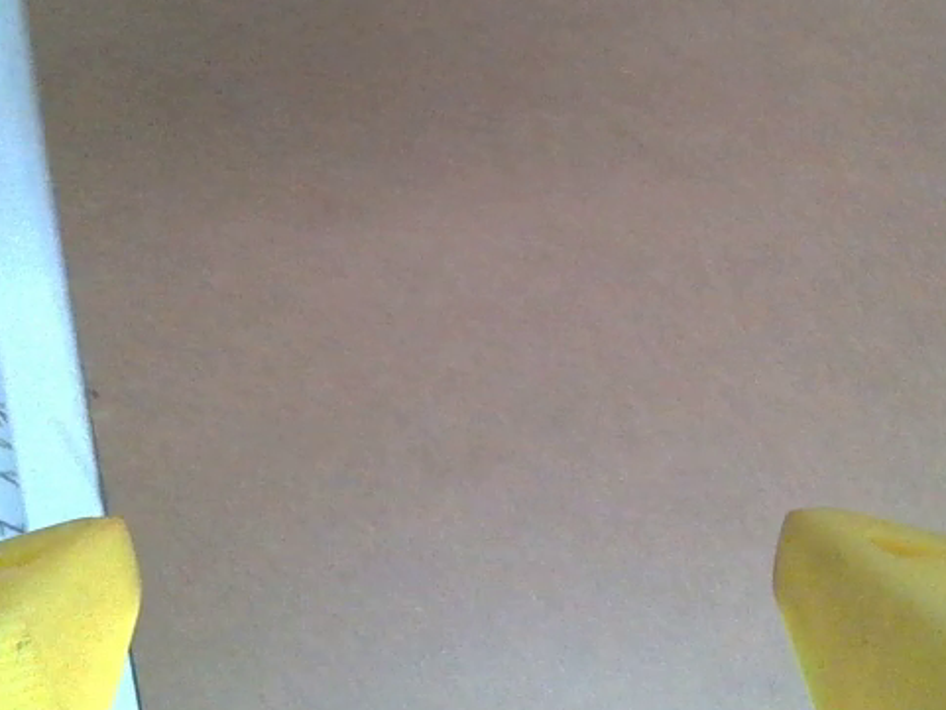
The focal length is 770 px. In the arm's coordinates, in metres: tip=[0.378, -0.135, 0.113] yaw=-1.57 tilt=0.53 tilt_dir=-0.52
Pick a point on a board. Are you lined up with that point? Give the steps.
Board: pixel (518, 290)
Where the gripper would land: (347, 410)
Error right in the image: about 0.044 m
Error up in the image: about 0.028 m
Image right, in the arm's axes = (cos(yaw), sin(yaw)) = (cos(-1.57), sin(-1.57)) = (0.001, -1.000)
Image up, in the arm's axes = (-sin(yaw), cos(yaw)) = (1.000, 0.001)
Move = error right * image right + error up * image up = 0.044 * (0.001, -1.000) + 0.028 * (1.000, 0.001) = (0.028, -0.044) m
New position = tip + move = (0.378, -0.135) + (0.028, -0.044) = (0.406, -0.179) m
Length of the move = sqrt(0.028^2 + (-0.044)^2) = 0.052 m
Lined up (within 0.02 m)? 0.052 >= 0.02, so no
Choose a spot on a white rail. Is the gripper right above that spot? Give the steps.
White rail: pixel (8, 189)
Where the gripper would land: (347, 410)
Error right in the image: about -0.074 m
Error up in the image: about 0.053 m
Image right, in the arm's axes = (cos(yaw), sin(yaw)) = (cos(-1.57), sin(-1.57)) = (0.001, -1.000)
Image up, in the arm's axes = (-sin(yaw), cos(yaw)) = (1.000, 0.001)
Move = error right * image right + error up * image up = -0.074 * (0.001, -1.000) + 0.053 * (1.000, 0.001) = (0.053, 0.074) m
New position = tip + move = (0.378, -0.135) + (0.053, 0.074) = (0.431, -0.061) m
Length of the move = sqrt(0.053^2 + 0.074^2) = 0.091 m
Lined up (within 0.02 m)? 0.091 >= 0.02, so no
